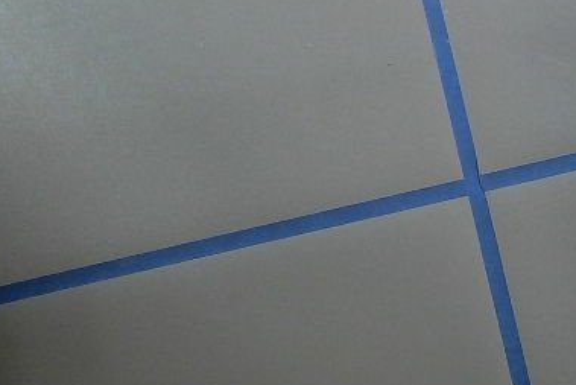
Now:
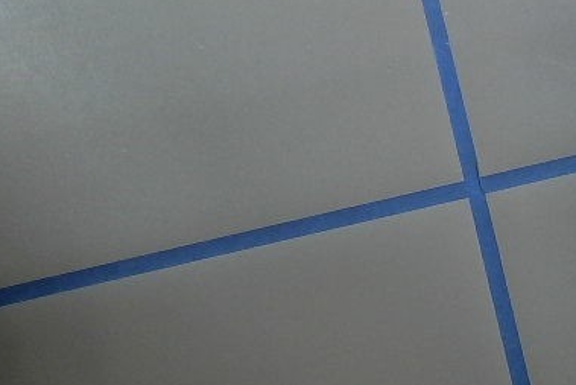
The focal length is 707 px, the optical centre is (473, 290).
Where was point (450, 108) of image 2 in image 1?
[450, 107]
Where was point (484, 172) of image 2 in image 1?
[483, 171]
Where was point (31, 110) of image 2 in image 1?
[30, 108]
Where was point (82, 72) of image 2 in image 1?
[82, 70]
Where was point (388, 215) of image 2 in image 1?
[387, 213]
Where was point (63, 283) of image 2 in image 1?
[62, 281]
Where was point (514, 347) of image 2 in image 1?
[513, 345]
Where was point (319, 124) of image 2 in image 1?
[319, 122]
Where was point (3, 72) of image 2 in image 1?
[3, 70]
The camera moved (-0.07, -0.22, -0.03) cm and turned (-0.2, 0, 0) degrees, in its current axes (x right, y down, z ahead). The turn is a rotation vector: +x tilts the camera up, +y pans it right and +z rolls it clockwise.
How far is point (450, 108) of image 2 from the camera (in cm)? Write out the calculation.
Match in image 1: (450, 107)
Lens distortion: small
Corrected for the turn = (450, 107) rotated by (0.2, 0, 0) degrees = (450, 104)
Shift in y = 104 - 108 = -4 px, too small to triangulate
Depth by eye ≈ 40.5 cm
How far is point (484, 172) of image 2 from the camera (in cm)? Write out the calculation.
Match in image 1: (483, 171)
Lens distortion: small
Corrected for the turn = (483, 171) rotated by (0.2, 0, 0) degrees = (483, 168)
Shift in y = 168 - 172 = -4 px, too small to triangulate
Depth by eye ≈ 40.4 cm
